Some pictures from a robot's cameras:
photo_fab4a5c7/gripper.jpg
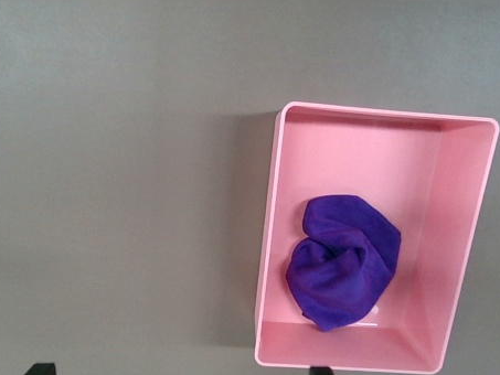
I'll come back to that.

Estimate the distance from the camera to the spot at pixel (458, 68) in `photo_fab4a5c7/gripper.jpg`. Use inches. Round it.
23 in
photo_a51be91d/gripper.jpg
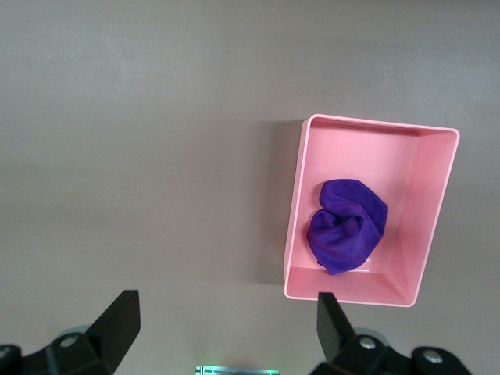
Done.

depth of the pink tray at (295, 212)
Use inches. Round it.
20 in
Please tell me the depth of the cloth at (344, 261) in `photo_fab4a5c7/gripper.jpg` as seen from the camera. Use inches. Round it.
22 in
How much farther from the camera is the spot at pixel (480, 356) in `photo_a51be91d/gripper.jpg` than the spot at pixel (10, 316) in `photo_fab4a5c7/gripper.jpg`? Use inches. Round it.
4 in
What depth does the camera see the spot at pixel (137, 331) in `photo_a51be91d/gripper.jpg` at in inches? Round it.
6 in
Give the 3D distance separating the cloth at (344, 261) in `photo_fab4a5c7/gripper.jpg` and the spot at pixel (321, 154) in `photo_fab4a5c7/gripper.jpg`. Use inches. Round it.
6 in
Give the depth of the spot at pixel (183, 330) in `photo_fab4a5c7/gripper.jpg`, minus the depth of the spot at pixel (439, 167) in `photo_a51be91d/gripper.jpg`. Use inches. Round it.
4 in
